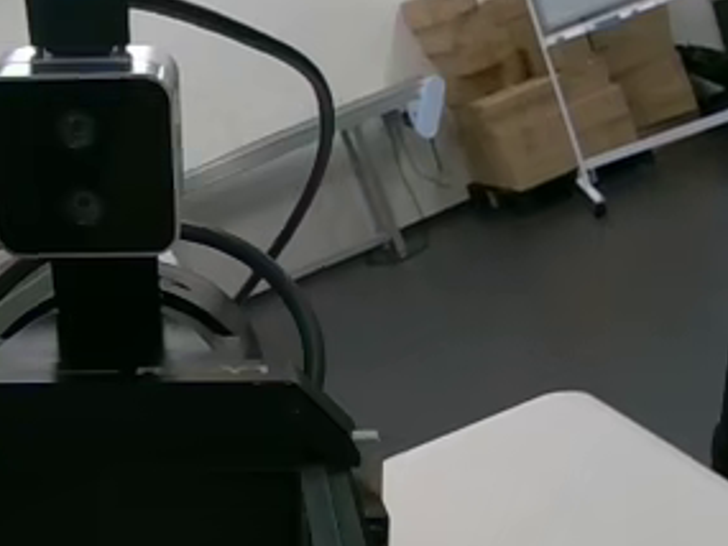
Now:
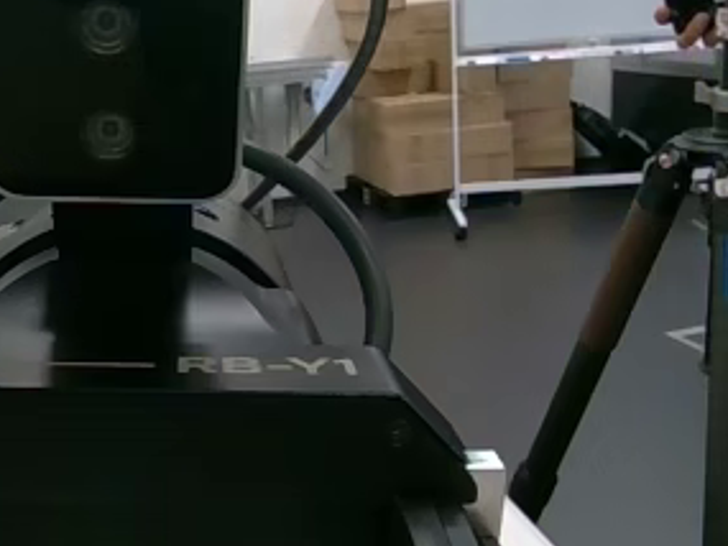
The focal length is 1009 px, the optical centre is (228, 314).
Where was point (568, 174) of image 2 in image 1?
[693, 119]
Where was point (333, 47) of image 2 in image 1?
[418, 65]
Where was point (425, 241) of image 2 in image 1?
[563, 226]
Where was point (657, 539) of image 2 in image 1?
out of view
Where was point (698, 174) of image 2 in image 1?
out of view
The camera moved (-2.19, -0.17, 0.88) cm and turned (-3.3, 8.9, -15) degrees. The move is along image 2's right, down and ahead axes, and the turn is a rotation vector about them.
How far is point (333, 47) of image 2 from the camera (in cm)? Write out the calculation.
In image 1: (418, 65)
Lens distortion: small
Without the rotation = (418, 65) rotated by (3.3, -8.9, 15) degrees = (327, 46)
Parallax in x = 327 − 333 = -6 px, too small to triangulate
Depth ≈ 504.7 cm
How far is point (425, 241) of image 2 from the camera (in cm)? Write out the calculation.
In image 1: (563, 226)
Lens distortion: small
Without the rotation = (563, 226) rotated by (3.3, -8.9, 15) degrees = (417, 239)
Parallax in x = 417 − 425 = -8 px, too small to triangulate
Depth ≈ 462.8 cm
